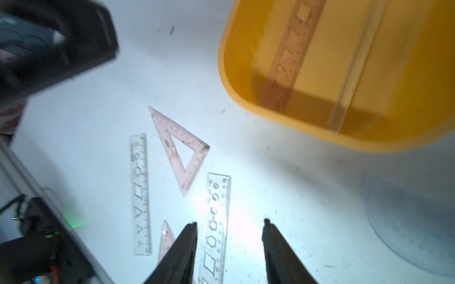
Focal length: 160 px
From this vantage point, how far off is the pinkish ruler near (169, 129), in m?
~0.226 m.
What is the two-direction offset between the gripper axis and the pinkish ruler near (169, 129), in m?
Left 0.084 m, then up 0.000 m.
